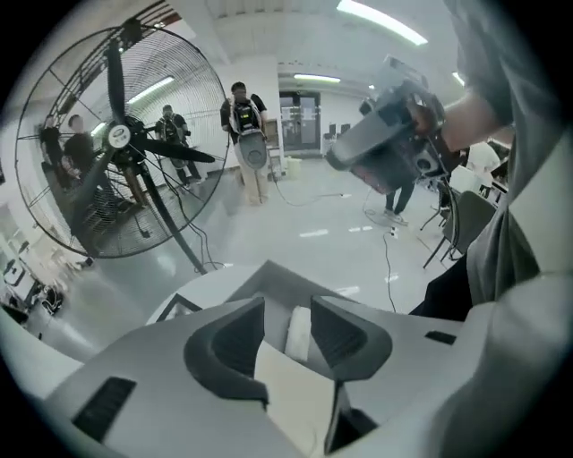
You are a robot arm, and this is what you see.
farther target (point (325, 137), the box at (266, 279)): Point (325, 137).
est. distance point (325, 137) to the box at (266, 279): 16.2 feet.
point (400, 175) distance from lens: 0.4 feet.
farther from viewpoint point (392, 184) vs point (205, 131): Point (205, 131).
